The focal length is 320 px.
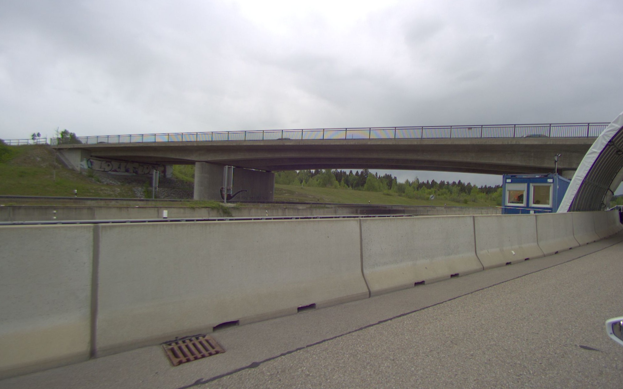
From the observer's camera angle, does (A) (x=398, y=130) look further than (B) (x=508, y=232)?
Yes

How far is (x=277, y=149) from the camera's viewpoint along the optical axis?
38.5 meters

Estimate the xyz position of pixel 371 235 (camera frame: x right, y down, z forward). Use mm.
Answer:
(985, 649, 5208)

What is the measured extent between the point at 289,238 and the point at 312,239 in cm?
38

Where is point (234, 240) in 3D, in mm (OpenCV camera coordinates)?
(-929, 534, 3874)

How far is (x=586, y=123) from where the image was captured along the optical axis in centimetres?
2533

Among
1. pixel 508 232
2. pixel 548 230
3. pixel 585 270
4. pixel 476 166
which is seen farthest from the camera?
pixel 476 166

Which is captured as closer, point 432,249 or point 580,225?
point 432,249

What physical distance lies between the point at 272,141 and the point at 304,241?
3288 centimetres

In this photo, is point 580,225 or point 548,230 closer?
point 548,230

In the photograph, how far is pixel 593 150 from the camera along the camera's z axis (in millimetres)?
12180

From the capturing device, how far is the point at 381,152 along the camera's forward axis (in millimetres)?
33587

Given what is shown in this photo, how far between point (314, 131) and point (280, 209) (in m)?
10.7

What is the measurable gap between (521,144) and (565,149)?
4.09 meters

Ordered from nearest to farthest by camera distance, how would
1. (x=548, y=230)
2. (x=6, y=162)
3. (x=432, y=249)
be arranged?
(x=432, y=249)
(x=548, y=230)
(x=6, y=162)

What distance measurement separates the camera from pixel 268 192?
50527mm

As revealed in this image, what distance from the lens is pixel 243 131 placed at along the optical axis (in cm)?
3820

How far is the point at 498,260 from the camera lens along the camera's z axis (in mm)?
7422

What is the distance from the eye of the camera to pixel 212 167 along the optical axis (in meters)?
43.8

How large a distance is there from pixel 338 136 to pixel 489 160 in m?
14.6

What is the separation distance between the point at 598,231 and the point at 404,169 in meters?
29.4

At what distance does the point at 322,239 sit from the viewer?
465 cm

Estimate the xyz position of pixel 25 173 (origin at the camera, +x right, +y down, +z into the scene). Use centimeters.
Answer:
(-3862, -275, 4358)
